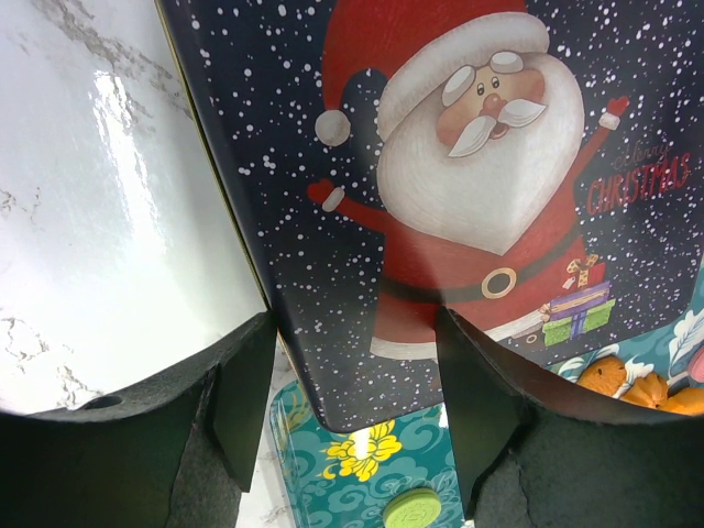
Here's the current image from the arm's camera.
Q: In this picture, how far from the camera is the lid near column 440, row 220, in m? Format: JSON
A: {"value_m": 0.131}
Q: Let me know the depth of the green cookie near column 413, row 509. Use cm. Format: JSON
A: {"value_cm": 30.5}
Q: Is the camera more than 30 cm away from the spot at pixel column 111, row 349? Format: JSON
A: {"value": false}
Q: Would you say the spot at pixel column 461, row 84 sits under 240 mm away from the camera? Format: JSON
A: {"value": true}
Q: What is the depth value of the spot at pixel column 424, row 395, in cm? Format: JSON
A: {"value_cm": 16.8}
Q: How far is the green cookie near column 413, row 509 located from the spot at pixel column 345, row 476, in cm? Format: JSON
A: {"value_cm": 6.8}
